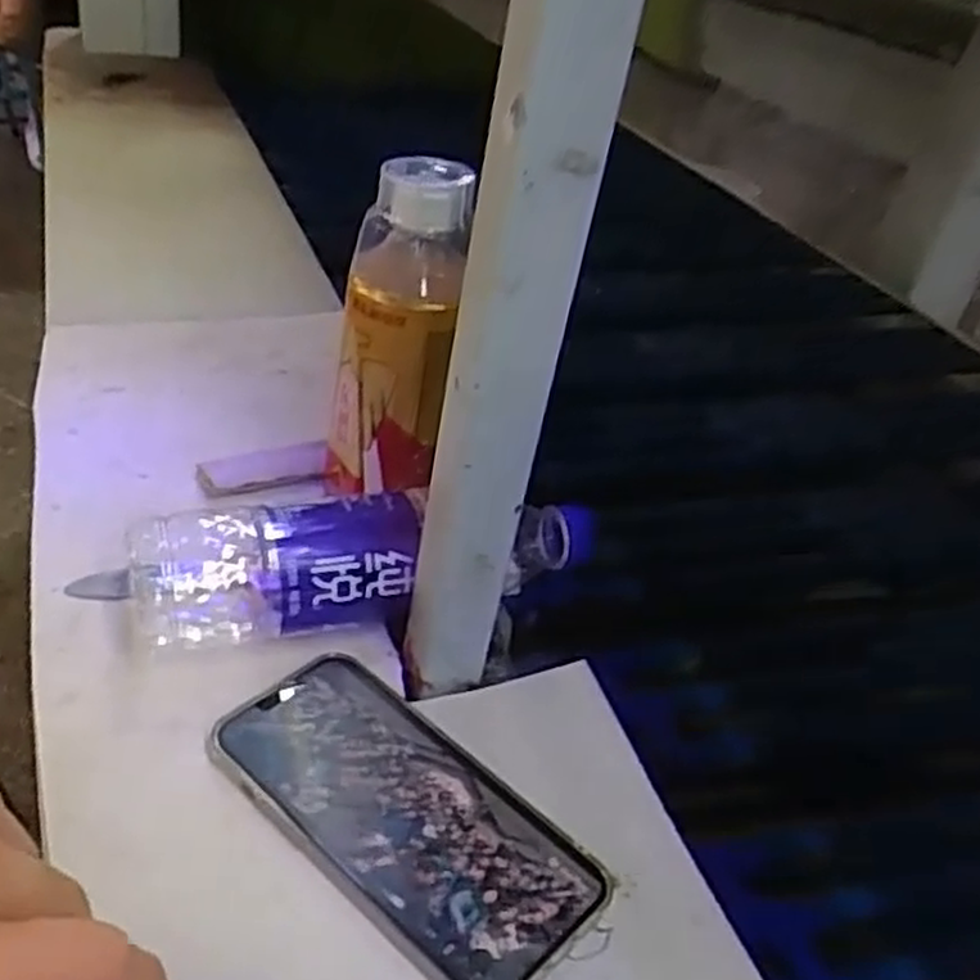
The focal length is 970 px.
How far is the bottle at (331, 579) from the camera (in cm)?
46.2
